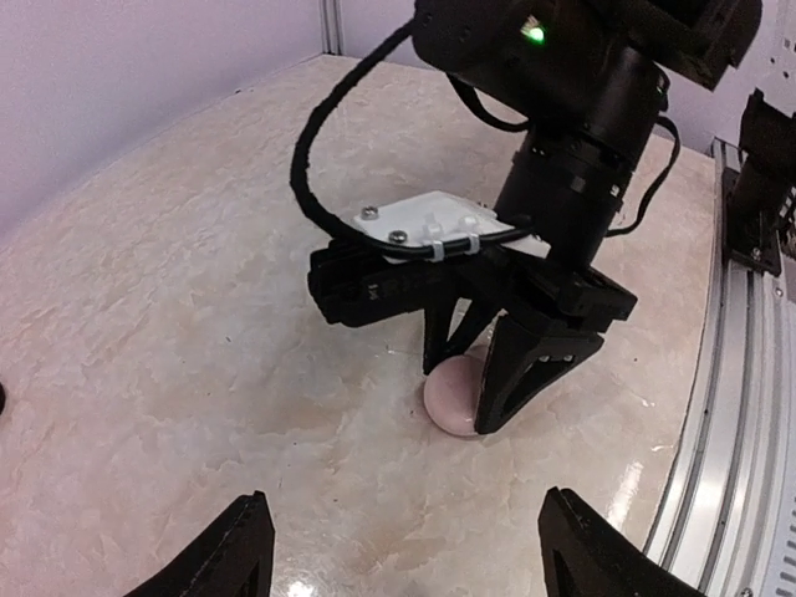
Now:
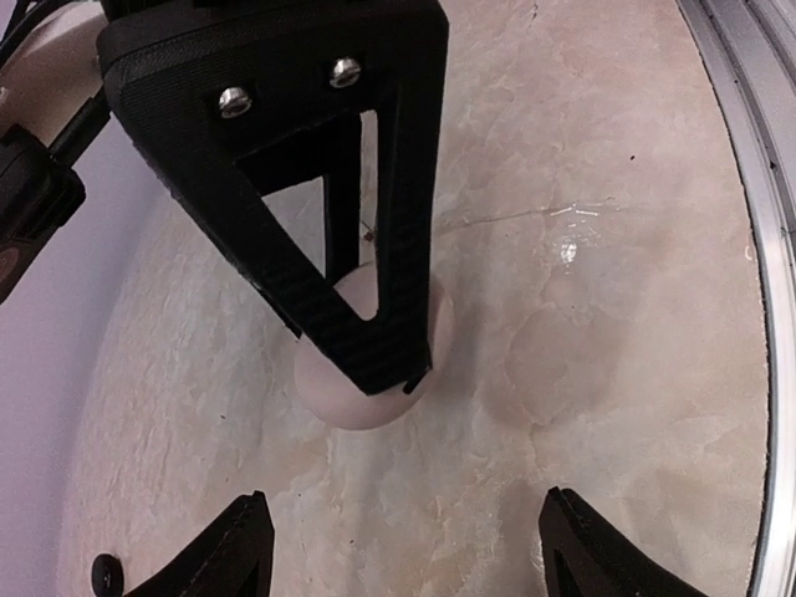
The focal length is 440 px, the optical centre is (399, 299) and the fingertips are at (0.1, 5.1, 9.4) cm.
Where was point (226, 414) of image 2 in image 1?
[234, 340]
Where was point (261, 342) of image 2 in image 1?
[301, 305]
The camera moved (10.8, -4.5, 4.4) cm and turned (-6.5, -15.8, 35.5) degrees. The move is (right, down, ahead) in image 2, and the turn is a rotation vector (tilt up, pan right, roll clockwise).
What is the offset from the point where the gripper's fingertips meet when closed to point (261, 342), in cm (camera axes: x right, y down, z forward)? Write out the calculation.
Match in image 1: (301, 305)
Lens distortion: small
Without the rotation = (301, 305) rotated by (6.5, 15.8, -35.5) degrees = (423, 277)
Shift in x = 423 - 261 = 162 px
Pixels from centre = 423 - 399 = 24 px
Depth = (focal length * move right - pixels from centre * move ahead) / shift = (440 * 10.8 - 24 * 4.4) / 162 = (4752 - 105.6) / 162 = 4646.4 / 162 = 28.7 cm
Right of the camera: about -9.3 cm
Down from the camera: about 2.9 cm
From the fingertips = (right, down, depth) - fingertips = (-9.3, 2.9, 28.7) - (0.1, 5.1, 9.4) = (-9.4, -2.2, 19.3) cm
Between the fingers? no
